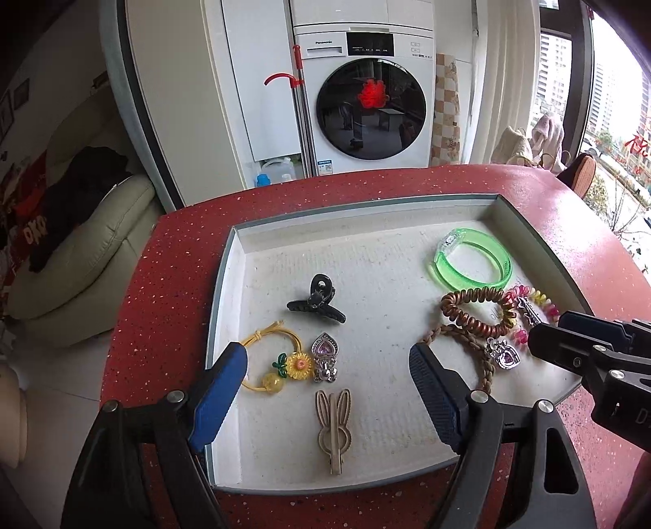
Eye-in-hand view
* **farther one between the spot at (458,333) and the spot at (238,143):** spot at (238,143)
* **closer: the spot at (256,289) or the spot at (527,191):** spot at (256,289)
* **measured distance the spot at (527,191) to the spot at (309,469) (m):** 0.46
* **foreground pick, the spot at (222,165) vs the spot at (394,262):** spot at (394,262)
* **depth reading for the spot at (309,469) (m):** 0.12
